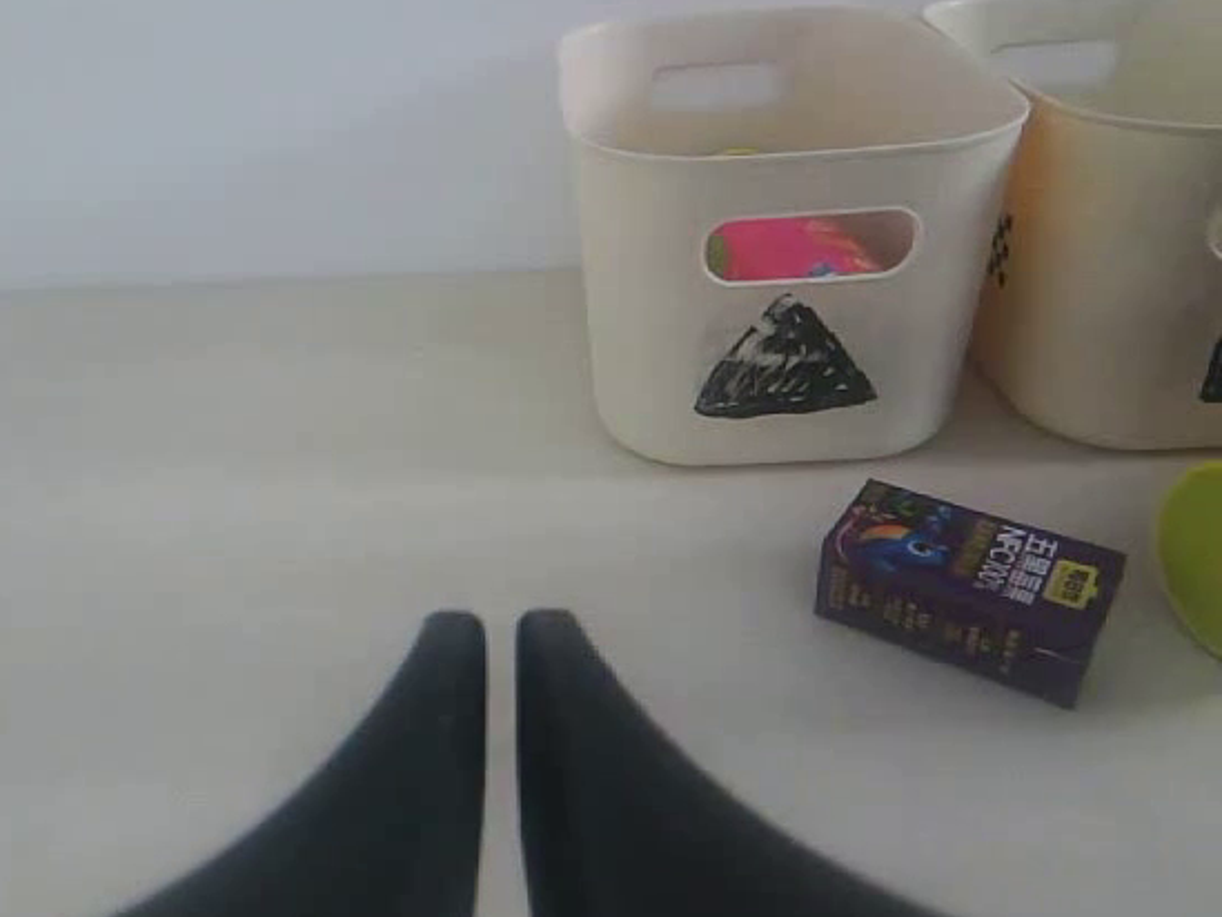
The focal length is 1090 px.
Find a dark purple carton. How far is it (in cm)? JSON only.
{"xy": [1002, 597], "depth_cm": 35.7}
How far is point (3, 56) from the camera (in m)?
0.648
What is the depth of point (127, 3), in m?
0.627
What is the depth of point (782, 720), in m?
0.362
